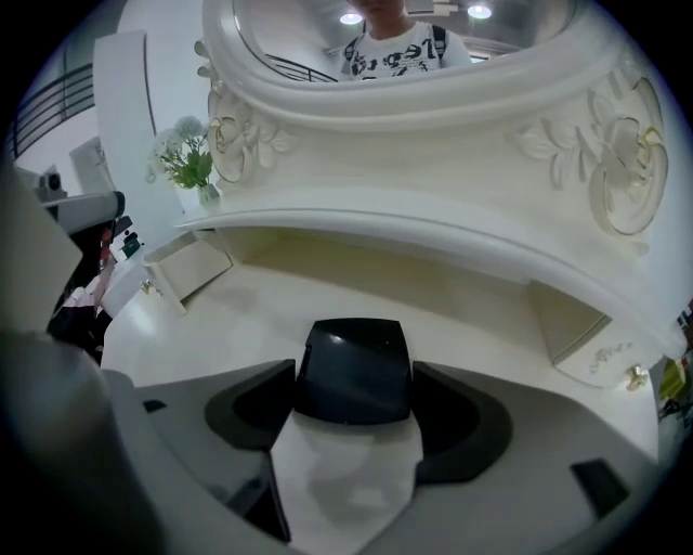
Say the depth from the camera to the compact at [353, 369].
9 cm

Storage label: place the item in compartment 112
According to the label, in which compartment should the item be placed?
Compartment 112

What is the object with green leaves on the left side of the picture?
A vase of pale flowers

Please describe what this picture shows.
A gripper holds a glossy black object in front of an ornate cream-white piece of furniture with a mirror and small open drawers, with a person partly visible in the reflection.

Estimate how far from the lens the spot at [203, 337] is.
13 cm

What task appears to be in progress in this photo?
Handling an item at a dressing table

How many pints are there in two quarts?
Four pints

